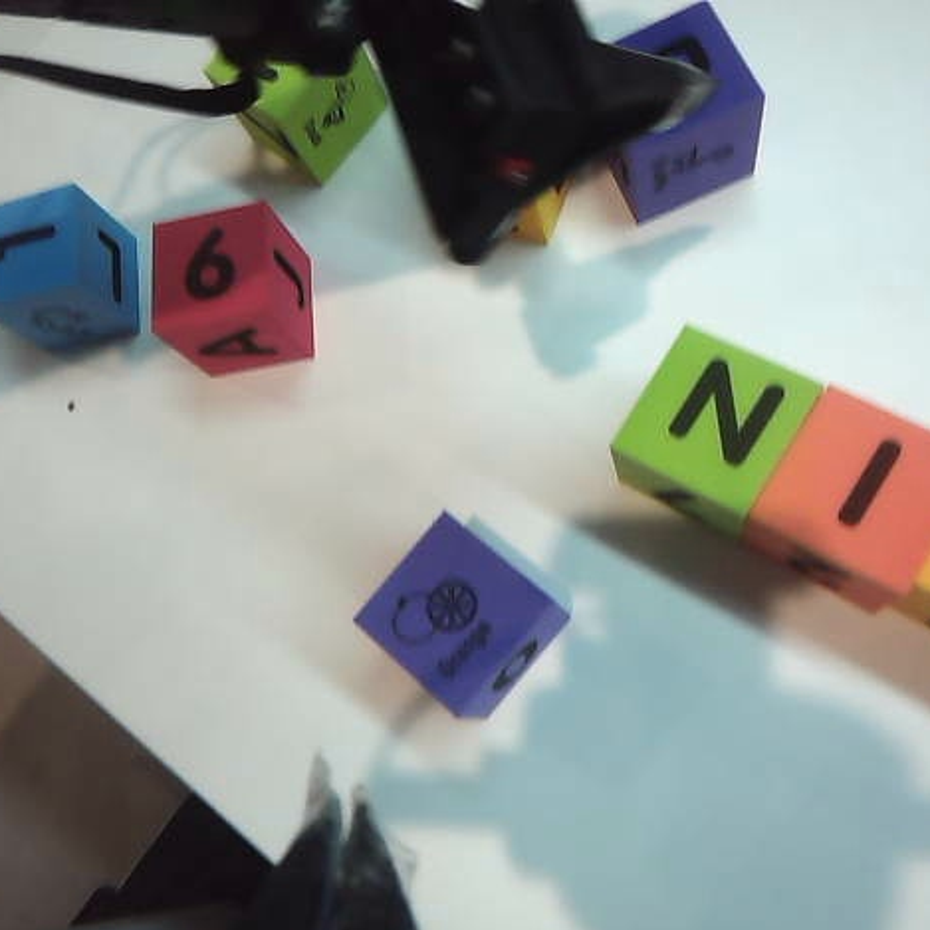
Query: With x set to the purple cube @ column 463, row 615's center column, would img[:, x:] contain the green block @ column 700, row 445's center?
A) yes
B) no
Result: A
Query: Viewing this image upside down (turned, not mirrored), which side of the green block @ column 700, row 445 is the purple cube @ column 463, row 615 on, left or right?
A) left
B) right
Result: B
